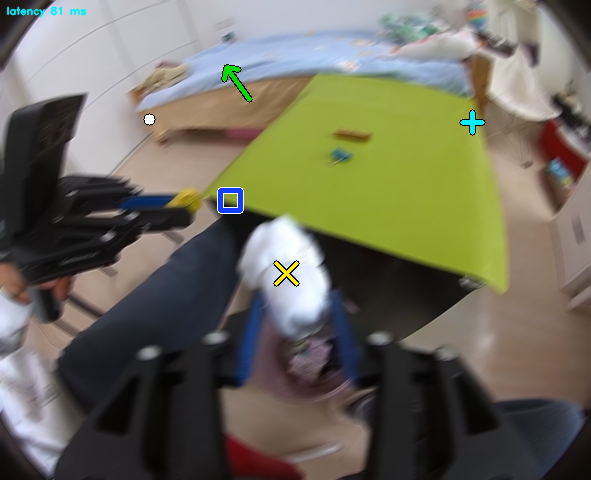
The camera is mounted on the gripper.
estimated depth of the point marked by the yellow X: 12.3 cm
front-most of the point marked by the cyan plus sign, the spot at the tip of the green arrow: The point marked by the cyan plus sign
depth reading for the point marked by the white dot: 121.2 cm
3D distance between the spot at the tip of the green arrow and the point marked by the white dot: 86.9 cm
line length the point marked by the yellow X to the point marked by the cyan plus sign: 55.3 cm
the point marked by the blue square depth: 31.8 cm
